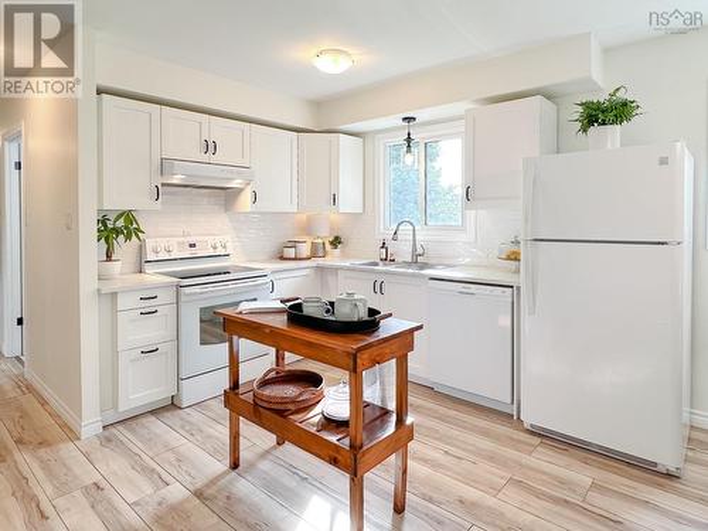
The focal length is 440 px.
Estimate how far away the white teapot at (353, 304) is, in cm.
192.0
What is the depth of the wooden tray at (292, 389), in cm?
232.8
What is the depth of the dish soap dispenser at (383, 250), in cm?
446.1
